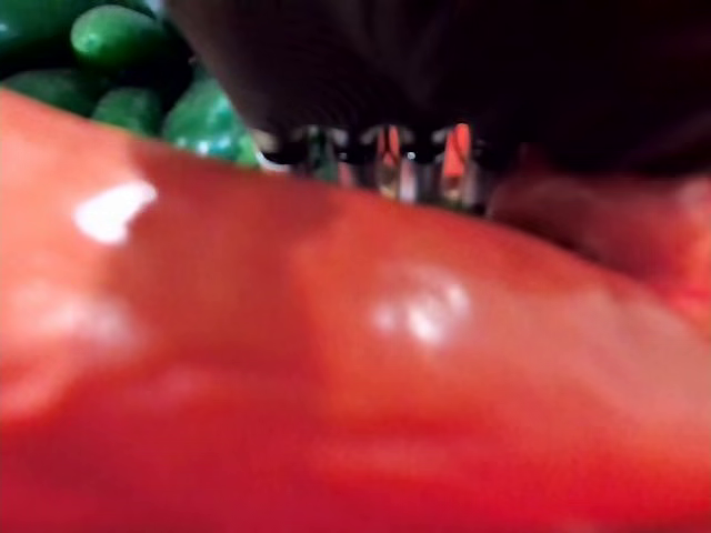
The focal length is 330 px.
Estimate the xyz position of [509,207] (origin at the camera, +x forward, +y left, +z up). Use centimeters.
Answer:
(8.1, -3.5, 1.7)

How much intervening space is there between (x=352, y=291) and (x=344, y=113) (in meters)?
0.04

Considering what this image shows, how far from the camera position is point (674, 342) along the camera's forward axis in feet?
0.18

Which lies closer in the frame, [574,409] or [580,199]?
[574,409]

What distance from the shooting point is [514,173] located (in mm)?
80

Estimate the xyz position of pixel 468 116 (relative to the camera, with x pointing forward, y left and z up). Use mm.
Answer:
(65, -20, 31)

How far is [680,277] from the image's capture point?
0.217ft

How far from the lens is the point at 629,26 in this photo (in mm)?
45

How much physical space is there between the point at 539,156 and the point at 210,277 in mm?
73

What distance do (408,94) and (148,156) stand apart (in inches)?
1.95

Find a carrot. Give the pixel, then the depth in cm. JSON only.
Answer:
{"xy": [356, 366], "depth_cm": 5.3}

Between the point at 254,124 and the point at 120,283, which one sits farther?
the point at 254,124

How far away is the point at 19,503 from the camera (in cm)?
5.2

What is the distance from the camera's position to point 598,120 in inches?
2.42

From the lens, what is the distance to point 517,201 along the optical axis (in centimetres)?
7.9

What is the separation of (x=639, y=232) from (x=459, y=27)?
0.175 ft

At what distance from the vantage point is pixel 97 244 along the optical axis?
5.3 centimetres
